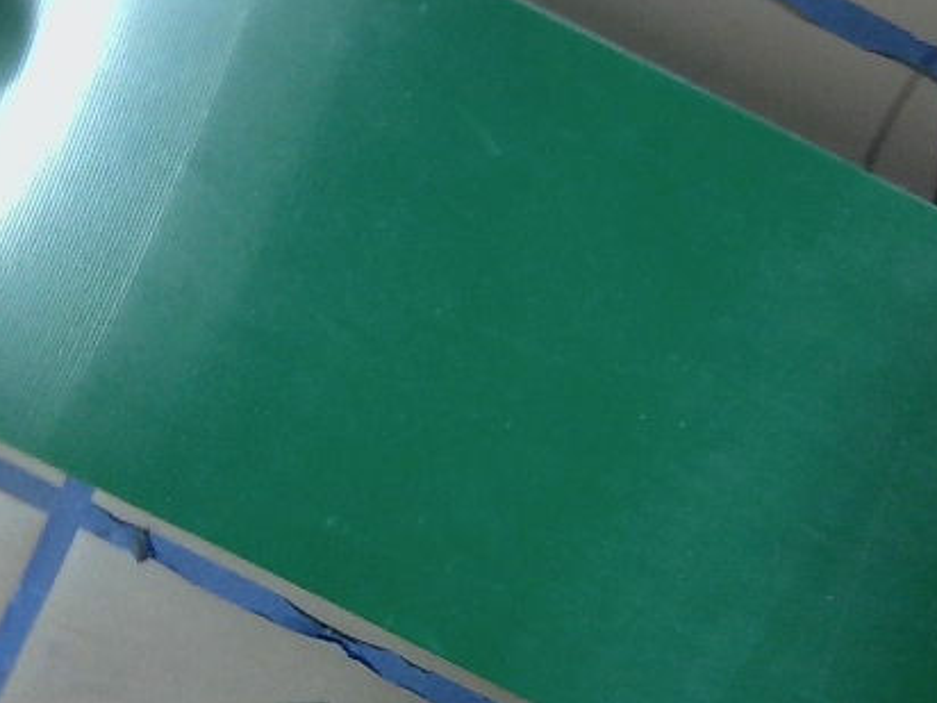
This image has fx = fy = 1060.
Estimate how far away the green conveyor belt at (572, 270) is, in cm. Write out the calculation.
Actual size ≈ 14.4 cm
Endpoints: (396, 628), (667, 77)
Size in pixels = √((667 − 396)² + (628 − 77)²) = 614 px
Distance from the camera = focal length × actual size / size in pixels = 1060 × 14.4 / 614 = 24.9 cm
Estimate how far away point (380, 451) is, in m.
0.249
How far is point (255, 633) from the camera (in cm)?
33.8
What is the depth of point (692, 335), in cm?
24.1
